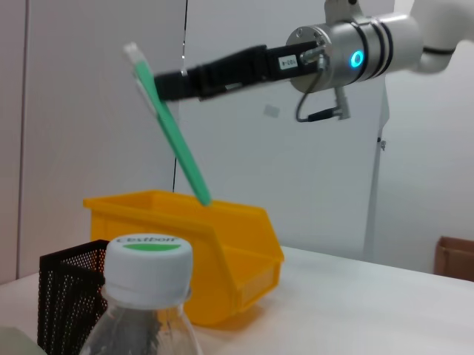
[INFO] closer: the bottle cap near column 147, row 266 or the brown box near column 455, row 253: bottle cap
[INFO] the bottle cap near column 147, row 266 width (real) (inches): 1.2
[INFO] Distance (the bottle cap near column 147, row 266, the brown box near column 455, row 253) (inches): 88.3
